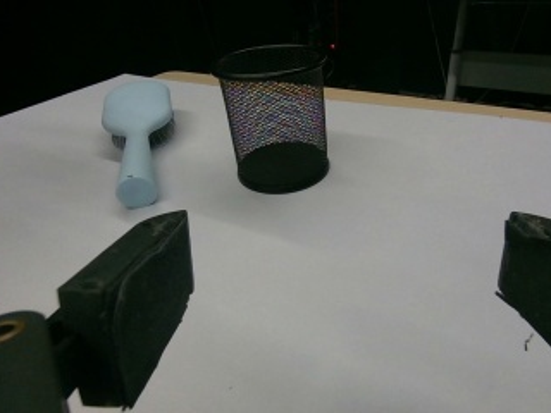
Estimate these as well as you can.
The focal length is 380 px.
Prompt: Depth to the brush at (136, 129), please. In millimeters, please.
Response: Close to 365 millimeters.

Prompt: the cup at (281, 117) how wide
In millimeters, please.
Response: Around 76 millimeters across.

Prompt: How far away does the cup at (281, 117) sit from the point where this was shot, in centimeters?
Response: Approximately 27.4 centimeters.

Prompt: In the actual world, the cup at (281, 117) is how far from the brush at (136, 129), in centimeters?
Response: The distance is about 17.5 centimeters.

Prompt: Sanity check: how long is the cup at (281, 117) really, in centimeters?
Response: 12.6 centimeters or so.

